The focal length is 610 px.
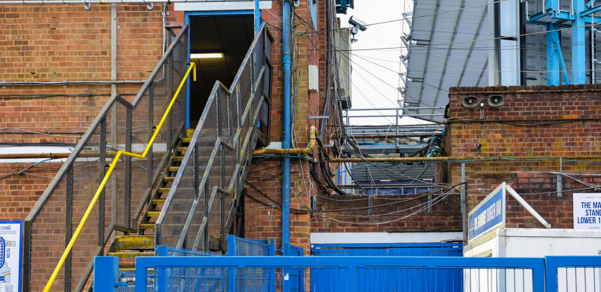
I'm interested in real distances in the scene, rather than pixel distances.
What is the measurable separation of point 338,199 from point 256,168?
5.35 feet

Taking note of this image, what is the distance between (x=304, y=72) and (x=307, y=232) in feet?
9.33

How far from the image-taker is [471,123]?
11141 millimetres

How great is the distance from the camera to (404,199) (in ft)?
36.0

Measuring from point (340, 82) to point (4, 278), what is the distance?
1320 cm

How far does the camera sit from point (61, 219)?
6.56 meters

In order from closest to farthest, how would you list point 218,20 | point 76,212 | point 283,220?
point 76,212 < point 283,220 < point 218,20

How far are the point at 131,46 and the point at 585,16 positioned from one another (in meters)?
11.9

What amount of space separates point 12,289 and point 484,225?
581 centimetres

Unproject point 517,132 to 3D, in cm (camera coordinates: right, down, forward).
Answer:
(392, -25, 1107)

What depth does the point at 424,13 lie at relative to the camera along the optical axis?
2192 centimetres

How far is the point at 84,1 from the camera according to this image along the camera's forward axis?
428 inches

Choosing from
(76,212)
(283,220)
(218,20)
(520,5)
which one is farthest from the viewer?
(520,5)

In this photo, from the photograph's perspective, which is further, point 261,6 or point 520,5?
point 520,5

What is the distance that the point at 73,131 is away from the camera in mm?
10977

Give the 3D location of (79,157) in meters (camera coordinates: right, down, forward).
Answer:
(-2.51, 0.13, 6.96)

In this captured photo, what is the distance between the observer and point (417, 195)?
11.0m

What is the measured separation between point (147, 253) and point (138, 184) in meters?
1.32

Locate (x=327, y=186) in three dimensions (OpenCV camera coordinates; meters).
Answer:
(0.57, 0.85, 12.98)

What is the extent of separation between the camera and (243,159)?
922 centimetres

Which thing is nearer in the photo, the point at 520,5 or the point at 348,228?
the point at 348,228

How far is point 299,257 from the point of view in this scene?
423 centimetres

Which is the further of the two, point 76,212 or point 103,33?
point 103,33
